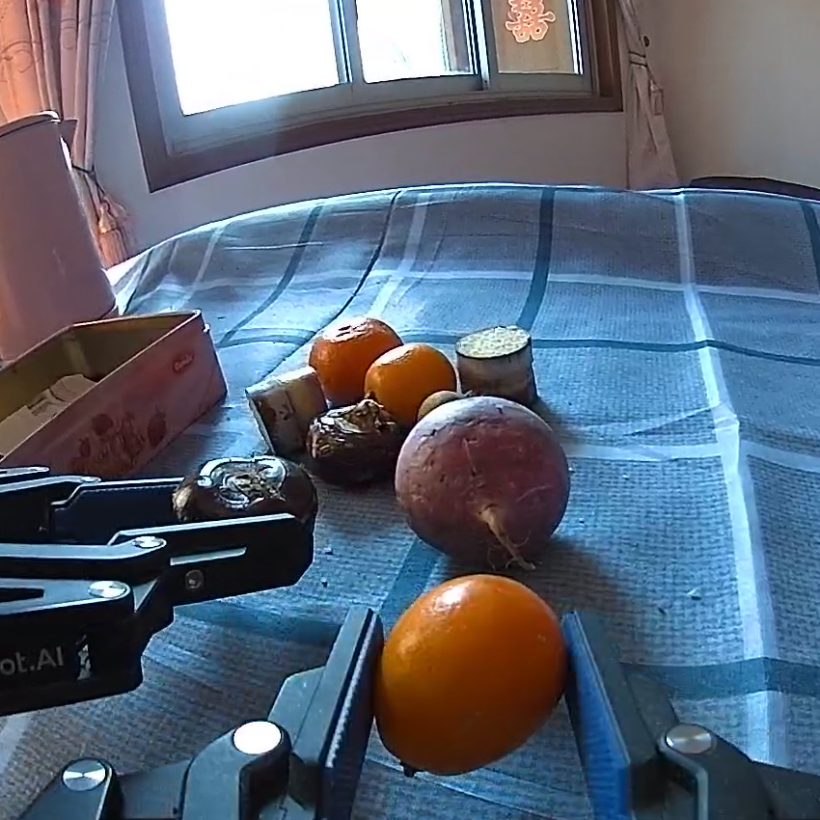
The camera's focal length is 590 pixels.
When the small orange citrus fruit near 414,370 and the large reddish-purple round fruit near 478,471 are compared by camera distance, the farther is the small orange citrus fruit.
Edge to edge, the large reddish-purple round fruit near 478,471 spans 51mm.
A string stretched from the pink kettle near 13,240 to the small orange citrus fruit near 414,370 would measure 441mm.
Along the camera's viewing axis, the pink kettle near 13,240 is 385mm out.
